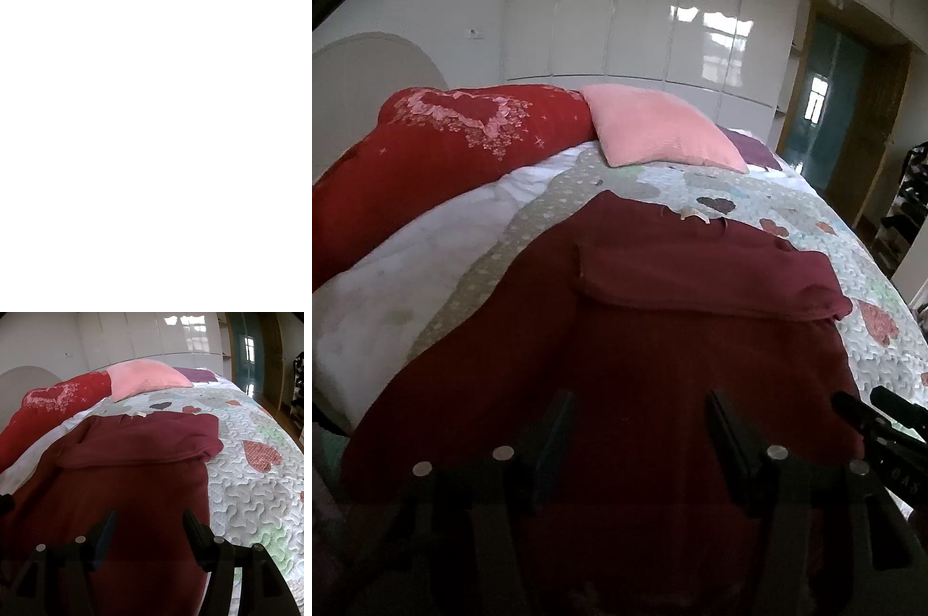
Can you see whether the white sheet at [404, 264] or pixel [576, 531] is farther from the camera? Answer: The white sheet at [404, 264].
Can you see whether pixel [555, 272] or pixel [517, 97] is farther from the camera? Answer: Pixel [517, 97].
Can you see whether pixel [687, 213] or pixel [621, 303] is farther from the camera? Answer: Pixel [687, 213].
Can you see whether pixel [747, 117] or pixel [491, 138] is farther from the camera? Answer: Pixel [747, 117].
